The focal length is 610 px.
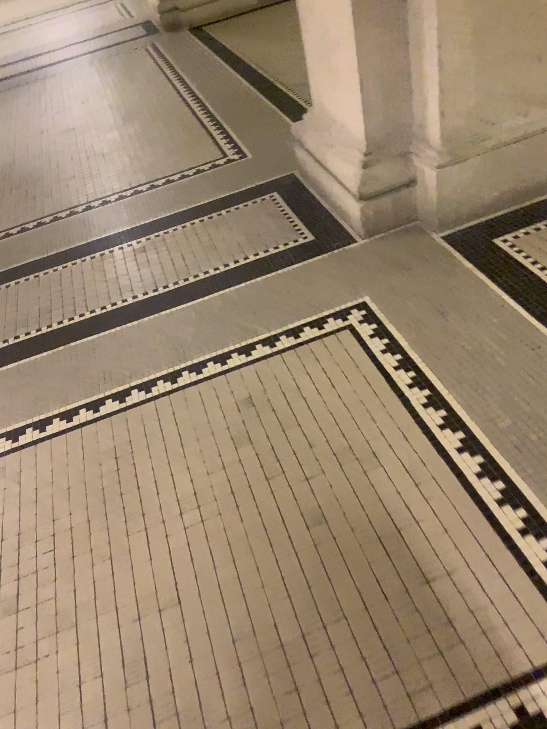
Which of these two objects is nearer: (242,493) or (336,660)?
(336,660)

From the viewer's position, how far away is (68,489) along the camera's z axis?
158 cm

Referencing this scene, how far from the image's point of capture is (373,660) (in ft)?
3.63

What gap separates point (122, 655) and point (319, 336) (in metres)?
1.01

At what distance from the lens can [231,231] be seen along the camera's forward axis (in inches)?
97.0

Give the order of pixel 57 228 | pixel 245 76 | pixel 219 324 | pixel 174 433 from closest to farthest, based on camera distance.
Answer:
pixel 174 433 → pixel 219 324 → pixel 57 228 → pixel 245 76

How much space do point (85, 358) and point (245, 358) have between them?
0.56 meters

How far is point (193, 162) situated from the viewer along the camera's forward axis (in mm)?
3121

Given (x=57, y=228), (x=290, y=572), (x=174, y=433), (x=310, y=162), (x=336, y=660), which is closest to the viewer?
(x=336, y=660)

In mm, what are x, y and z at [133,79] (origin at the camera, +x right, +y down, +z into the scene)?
(-1064, -2134, 4660)

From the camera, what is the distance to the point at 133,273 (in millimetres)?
2367

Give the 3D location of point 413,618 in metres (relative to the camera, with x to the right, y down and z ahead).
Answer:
(0.27, 0.50, 1.15)

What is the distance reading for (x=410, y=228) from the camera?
218cm

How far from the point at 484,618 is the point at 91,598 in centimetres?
82

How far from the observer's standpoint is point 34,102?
4.72 meters

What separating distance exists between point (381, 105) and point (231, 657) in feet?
5.58

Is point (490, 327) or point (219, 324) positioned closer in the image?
point (490, 327)

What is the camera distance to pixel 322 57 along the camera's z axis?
2.13 m

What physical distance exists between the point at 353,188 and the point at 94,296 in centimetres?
105

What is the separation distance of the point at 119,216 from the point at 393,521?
6.67ft

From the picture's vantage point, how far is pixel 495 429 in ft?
4.68

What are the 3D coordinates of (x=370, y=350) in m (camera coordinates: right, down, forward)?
(0.28, -0.02, 1.73)

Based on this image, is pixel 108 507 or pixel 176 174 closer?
pixel 108 507
